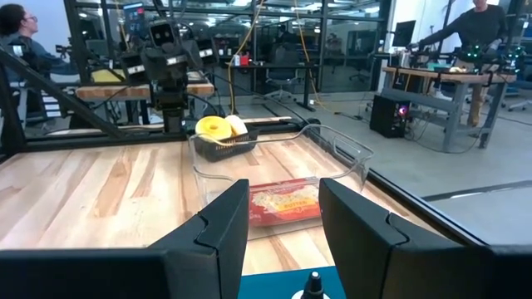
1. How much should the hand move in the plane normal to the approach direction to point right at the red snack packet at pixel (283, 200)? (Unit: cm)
Right: 1.7cm, down: 16.5cm.
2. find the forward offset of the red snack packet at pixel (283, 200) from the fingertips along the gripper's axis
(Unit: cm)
26.3cm.
